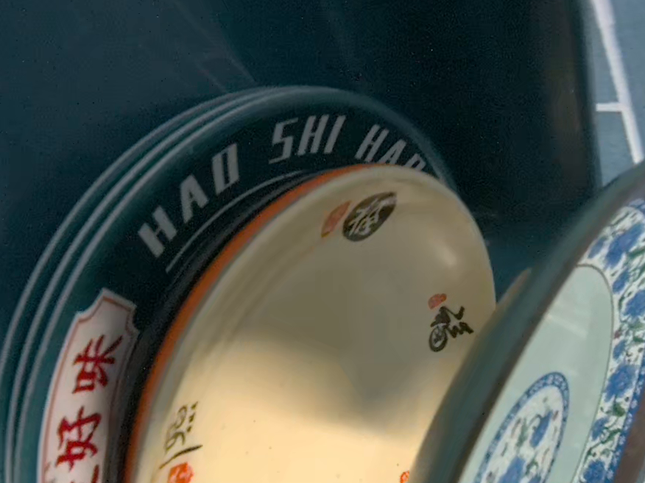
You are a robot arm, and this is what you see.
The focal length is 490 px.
nearer the camera, the spot at pixel (32, 345) or the spot at pixel (62, 95) - the spot at pixel (32, 345)
farther of the spot at pixel (115, 106) and the spot at pixel (626, 134) - the spot at pixel (626, 134)
the spot at pixel (377, 217) range from camera - 5 inches
estimated 3D distance, the spot at pixel (304, 137) to the spot at pixel (32, 345) - 3 inches
